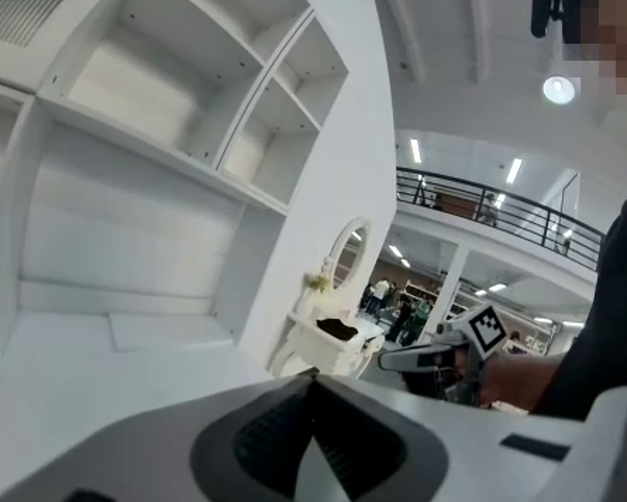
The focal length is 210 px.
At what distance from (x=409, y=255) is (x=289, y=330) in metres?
4.84

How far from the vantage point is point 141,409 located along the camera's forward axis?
28.3 cm

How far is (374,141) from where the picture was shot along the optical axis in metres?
1.53

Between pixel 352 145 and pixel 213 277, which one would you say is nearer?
pixel 213 277

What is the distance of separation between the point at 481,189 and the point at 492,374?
16.048ft

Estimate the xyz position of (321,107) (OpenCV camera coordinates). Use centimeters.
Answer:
(3.2, -52.9, 71.9)

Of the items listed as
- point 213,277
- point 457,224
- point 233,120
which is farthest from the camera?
point 457,224

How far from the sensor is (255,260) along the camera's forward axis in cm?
73.6

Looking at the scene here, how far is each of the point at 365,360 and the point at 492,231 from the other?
10.725ft

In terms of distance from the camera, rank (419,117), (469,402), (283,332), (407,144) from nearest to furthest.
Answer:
1. (469,402)
2. (283,332)
3. (419,117)
4. (407,144)

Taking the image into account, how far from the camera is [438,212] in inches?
143.98

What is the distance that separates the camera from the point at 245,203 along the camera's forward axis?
821 mm

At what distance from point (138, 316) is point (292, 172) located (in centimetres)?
71.0

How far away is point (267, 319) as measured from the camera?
116.6 cm

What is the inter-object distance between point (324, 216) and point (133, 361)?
1.16 meters

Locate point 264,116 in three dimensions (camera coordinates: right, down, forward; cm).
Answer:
(-17.5, -49.3, 70.8)

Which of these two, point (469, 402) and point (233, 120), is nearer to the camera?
point (469, 402)

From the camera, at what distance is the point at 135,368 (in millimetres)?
374

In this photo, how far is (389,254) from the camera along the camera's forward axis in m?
5.60

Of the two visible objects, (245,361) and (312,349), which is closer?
(245,361)

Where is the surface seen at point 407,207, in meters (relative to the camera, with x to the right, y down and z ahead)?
(1.822, -0.855, 3.942)

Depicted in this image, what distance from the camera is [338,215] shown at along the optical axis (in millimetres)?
1432

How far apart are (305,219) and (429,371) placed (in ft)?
3.27
